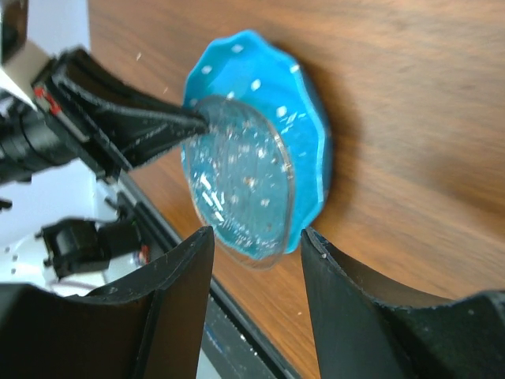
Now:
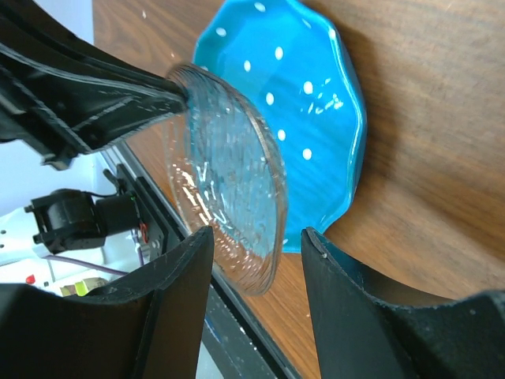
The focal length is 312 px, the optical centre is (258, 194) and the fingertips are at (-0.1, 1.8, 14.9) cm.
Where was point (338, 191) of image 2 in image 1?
[313, 195]
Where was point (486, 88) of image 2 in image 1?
[414, 103]
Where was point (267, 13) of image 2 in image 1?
[244, 52]
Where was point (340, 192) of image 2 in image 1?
[315, 196]
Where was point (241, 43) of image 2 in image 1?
[224, 77]
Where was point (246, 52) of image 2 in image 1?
[229, 84]
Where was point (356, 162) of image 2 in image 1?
[323, 169]
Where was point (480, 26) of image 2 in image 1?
[405, 57]
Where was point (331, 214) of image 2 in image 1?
[308, 215]
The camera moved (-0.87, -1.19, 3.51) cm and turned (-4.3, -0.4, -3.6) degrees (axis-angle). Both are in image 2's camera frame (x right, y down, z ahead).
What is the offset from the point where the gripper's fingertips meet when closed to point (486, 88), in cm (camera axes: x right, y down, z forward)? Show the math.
In image 1: (414, 103)
Lens distortion: small
Corrected for the turn = (414, 103) rotated by (4.3, 0.4, 3.6) degrees = (427, 87)
Shift in x = 427 − 486 = -59 px
Pixels from centre = 427 − 258 = 169 px
Depth = (focal length × move right − pixels from centre × move ahead) / shift = (312 × (-0.87) − 169 × 3.51) / (-59) = (-271.44 − 593.19) / (-59) = -864.63 / (-59) = 14.7 cm
Right of the camera ≈ 11.0 cm
Down from the camera ≈ -5.1 cm
Offset = (right, down, depth) − fingertips = (11.0, -5.1, 14.7) − (-0.1, 1.8, 14.9) = (11.1, -6.9, -0.2) cm
Between the fingers? no
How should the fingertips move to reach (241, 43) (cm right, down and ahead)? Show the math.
In image 1: (224, 77)
Lens distortion: small
Corrected for the turn = (224, 77) rotated by (4.3, 0.4, 3.6) degrees = (234, 48)
Shift in x = 234 − 241 = -7 px, too small to triangulate
Depth by eye ≈ 24.8 cm
Right of the camera = (x − centre x) × depth / focal length = (241 − 258) × 24.8 / 312 = -1.4 cm
Down from the camera = (y − centre y) × depth / focal length = (43 − 194) × 24.8 / 312 = -12.0 cm
Offset = (right, down, depth) − fingertips = (-1.4, -12.0, 24.8) − (-0.1, 1.8, 14.9) = (-1.3, -13.8, 9.9) cm
Between the fingers? no
